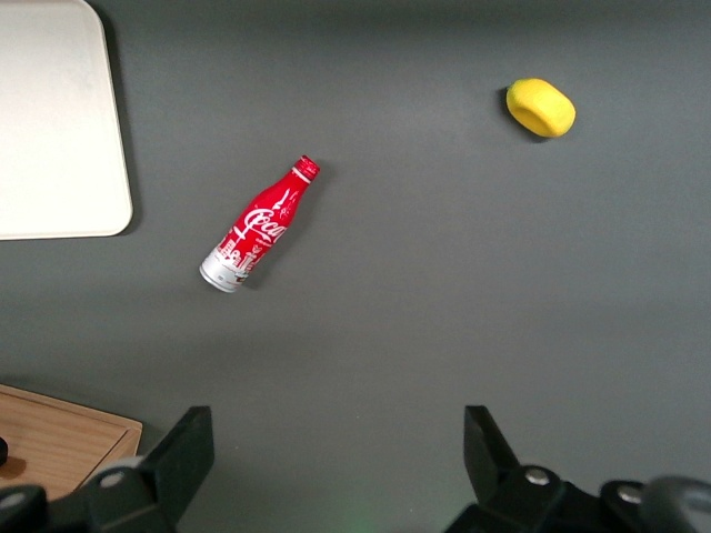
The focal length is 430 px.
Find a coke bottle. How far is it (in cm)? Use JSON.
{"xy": [257, 224], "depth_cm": 48.9}
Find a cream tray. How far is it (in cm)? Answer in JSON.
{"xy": [53, 118], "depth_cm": 49.9}
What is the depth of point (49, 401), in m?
0.566
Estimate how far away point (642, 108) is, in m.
0.531
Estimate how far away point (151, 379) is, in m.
0.579
